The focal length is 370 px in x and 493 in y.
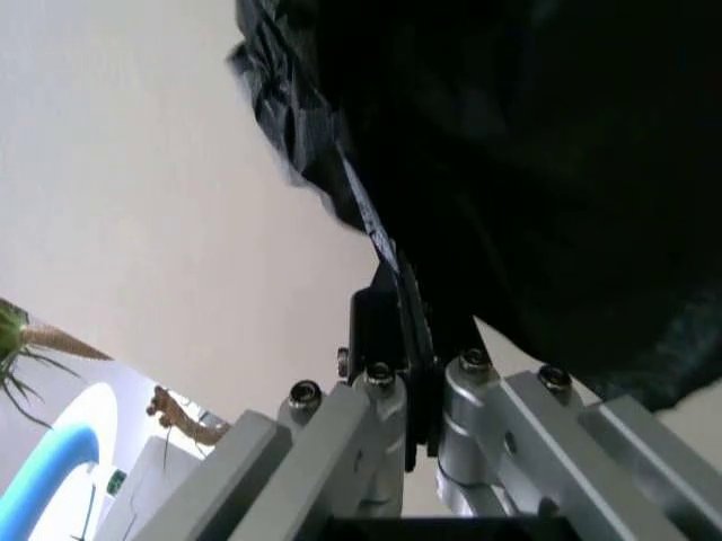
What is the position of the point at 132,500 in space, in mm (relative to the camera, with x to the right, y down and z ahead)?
(-623, 472, 1005)

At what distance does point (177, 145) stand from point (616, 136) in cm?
34.2

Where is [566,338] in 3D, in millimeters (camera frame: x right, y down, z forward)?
(136, 32, 237)

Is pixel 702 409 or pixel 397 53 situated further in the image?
pixel 702 409

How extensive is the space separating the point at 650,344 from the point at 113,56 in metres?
0.438

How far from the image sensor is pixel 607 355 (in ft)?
0.774

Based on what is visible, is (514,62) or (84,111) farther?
(84,111)

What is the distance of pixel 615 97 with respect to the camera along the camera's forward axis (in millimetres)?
170

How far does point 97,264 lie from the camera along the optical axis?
473 mm

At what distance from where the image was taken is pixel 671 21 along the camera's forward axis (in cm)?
15.6

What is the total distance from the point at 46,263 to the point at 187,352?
0.210 metres

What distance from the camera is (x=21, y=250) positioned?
1.642 ft

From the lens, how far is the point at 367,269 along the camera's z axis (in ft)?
1.186

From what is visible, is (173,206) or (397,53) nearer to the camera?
(397,53)

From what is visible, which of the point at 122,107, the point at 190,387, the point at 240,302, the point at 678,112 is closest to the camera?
the point at 678,112

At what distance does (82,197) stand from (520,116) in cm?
45.9

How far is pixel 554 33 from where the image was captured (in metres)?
0.162

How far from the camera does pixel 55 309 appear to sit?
0.560m

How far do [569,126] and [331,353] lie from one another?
325mm

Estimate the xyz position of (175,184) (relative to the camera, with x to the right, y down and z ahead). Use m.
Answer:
(-0.184, -0.068, 0.369)

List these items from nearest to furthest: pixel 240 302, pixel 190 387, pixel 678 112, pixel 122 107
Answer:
1. pixel 678 112
2. pixel 122 107
3. pixel 240 302
4. pixel 190 387

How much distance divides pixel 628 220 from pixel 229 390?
20.43 inches

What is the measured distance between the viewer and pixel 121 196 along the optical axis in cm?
39.8
